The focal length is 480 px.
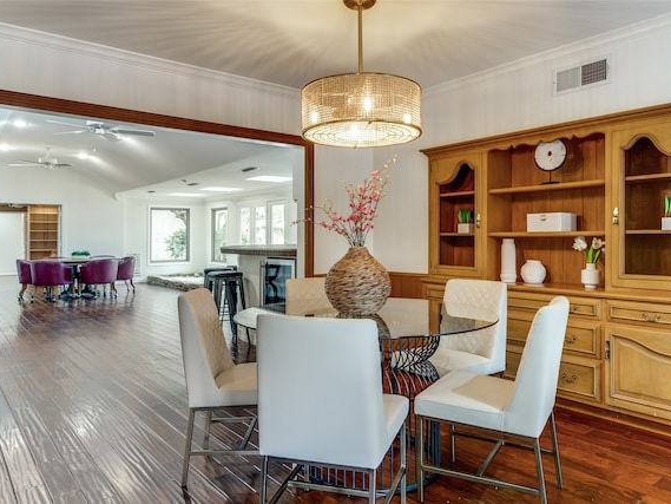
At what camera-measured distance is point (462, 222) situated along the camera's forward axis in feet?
13.6

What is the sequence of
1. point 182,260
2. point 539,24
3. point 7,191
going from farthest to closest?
point 182,260 > point 7,191 > point 539,24

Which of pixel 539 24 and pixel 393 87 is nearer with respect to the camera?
pixel 393 87

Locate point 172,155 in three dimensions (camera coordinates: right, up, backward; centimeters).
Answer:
(-262, 156, -772)

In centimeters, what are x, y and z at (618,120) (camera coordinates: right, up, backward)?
(185, 85, -307)

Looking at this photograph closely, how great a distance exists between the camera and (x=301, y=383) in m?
1.70

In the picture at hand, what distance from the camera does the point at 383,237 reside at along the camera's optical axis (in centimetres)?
490

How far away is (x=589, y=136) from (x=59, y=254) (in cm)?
1221

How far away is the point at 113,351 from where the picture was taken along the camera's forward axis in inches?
205

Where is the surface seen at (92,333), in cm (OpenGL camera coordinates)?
(-311, -104, -616)

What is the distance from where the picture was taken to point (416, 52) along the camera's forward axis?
3496 mm

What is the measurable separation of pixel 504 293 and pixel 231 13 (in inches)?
94.8

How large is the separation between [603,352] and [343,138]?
218 cm

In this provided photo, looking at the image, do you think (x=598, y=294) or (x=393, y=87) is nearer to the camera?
(x=393, y=87)

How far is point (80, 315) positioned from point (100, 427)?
17.0ft

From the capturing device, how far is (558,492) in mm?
2212

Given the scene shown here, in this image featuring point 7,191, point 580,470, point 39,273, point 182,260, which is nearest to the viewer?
point 580,470

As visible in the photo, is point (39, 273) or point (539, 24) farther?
point (39, 273)

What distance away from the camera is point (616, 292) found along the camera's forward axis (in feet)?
9.96

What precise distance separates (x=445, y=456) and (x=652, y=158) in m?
2.40

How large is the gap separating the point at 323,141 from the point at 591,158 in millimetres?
2072

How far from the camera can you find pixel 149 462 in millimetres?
2590

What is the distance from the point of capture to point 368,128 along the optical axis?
2.69 meters
